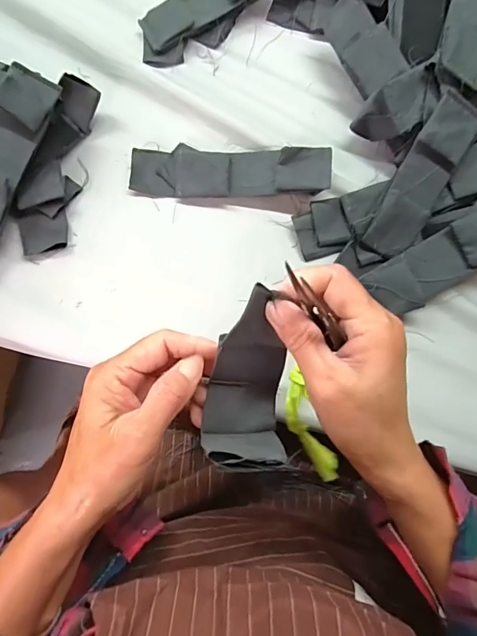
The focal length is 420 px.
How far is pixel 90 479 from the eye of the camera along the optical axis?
0.231 meters

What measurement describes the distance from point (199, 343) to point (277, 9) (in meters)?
0.423

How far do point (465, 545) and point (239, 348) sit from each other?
0.167 metres

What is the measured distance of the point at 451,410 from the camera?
385 millimetres

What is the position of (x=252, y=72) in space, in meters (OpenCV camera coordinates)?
(0.015, -0.266, 0.453)

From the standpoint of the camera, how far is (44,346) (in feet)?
1.299

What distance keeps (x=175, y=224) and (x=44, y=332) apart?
0.160 meters

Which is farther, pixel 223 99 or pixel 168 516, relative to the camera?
pixel 223 99

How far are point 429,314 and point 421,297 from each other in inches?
1.39

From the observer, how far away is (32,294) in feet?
1.326

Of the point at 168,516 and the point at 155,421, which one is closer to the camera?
the point at 155,421

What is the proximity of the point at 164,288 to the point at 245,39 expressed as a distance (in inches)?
11.57

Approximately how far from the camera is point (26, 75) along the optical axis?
39.2 centimetres

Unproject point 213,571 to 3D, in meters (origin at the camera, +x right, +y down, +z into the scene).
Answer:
(-0.015, 0.158, 0.267)

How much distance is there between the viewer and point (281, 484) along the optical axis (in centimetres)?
42.6

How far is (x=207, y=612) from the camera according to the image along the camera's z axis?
0.239 m

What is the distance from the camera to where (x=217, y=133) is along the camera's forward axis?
1.419 ft

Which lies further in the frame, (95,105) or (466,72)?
(95,105)

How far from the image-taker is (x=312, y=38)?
45.6 centimetres

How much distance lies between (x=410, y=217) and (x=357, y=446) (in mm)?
237

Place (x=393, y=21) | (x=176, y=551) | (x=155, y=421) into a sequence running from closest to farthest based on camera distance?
(x=155, y=421), (x=176, y=551), (x=393, y=21)

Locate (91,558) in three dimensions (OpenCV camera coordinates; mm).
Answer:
(-120, 196, 351)

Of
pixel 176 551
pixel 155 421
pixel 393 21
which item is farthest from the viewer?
pixel 393 21
